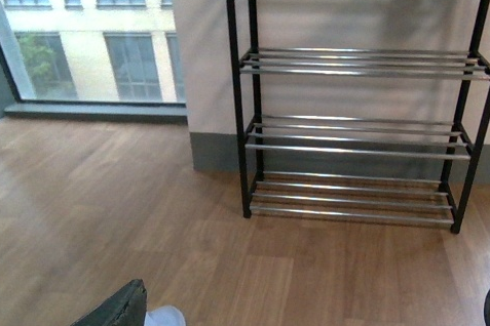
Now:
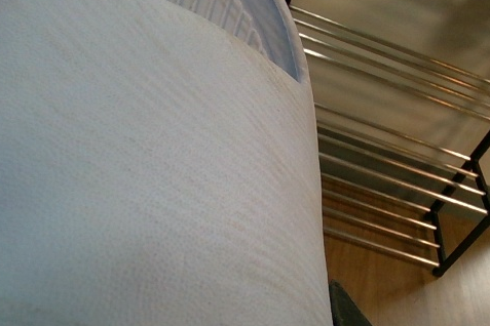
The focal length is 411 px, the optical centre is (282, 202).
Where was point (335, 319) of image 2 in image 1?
on the gripper
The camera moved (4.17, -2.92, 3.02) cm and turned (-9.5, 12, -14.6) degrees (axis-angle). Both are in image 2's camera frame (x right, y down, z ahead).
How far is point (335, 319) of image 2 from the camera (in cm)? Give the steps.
In image 1: it moves with the camera, so can't triangulate
Depth by eye ≈ 7.3 cm
